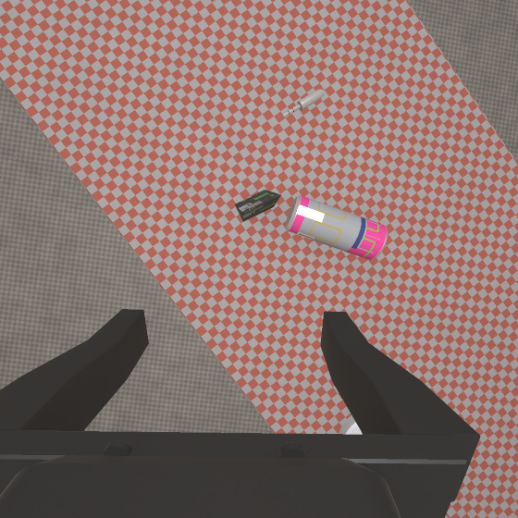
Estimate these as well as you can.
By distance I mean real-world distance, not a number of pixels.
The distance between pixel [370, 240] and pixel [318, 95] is 225 millimetres.
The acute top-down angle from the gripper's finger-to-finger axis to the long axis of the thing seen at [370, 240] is 18 degrees.
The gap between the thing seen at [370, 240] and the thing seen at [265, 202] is 24 millimetres.
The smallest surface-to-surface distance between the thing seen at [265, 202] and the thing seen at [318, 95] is 108 millimetres.
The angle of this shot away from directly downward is 4 degrees.
